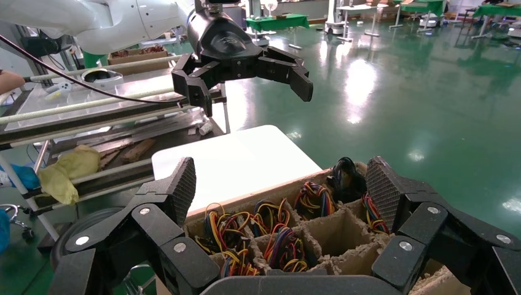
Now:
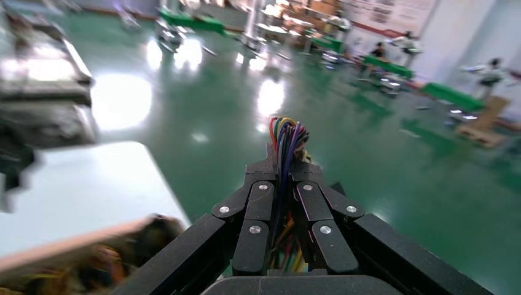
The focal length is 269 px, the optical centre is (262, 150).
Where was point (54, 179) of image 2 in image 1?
[216, 157]
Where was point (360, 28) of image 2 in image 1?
out of view
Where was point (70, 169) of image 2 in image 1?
[224, 149]
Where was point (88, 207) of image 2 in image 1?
[249, 177]
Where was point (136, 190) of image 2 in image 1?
[283, 161]
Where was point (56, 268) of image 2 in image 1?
[274, 201]
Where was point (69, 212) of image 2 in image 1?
[236, 181]
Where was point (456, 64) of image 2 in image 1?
out of view
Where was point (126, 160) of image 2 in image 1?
[265, 138]
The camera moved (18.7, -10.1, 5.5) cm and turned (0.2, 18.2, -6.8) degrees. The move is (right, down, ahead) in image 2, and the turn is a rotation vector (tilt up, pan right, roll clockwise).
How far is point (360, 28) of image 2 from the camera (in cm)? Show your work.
Same point in image 1: out of view, so can't triangulate
Depth by eye ≈ 566.9 cm
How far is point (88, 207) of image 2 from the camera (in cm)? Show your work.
Same point in image 1: (249, 177)
Lens distortion: small
Corrected for the turn = (249, 177) rotated by (-0.2, -18.2, 6.8) degrees = (156, 173)
Disparity in x = 156 − 88 = 68 px
Pixels from centre = 156 − 262 = -106 px
Depth = (focal length × move right − pixels from centre × move ahead) ÷ disparity = (269 × 18.7 − (-106) × 5.5) ÷ 68 = (5030.3 − (-583)) ÷ 68 = 5613.3 ÷ 68 = 82.5 cm
